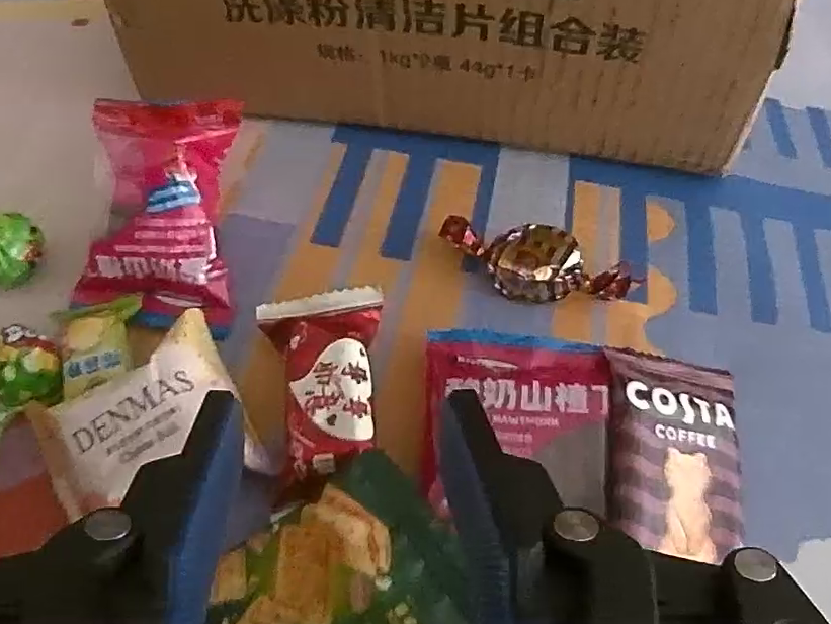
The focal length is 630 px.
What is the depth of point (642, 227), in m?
0.184
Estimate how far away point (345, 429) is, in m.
0.139
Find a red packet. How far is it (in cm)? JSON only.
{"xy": [331, 392], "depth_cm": 14.4}
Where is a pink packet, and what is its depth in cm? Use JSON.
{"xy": [164, 210], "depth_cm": 17.4}
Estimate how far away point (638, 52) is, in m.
0.159
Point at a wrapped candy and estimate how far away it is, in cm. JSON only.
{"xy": [533, 255], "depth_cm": 16.5}
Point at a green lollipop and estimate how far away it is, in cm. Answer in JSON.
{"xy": [17, 367], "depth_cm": 15.4}
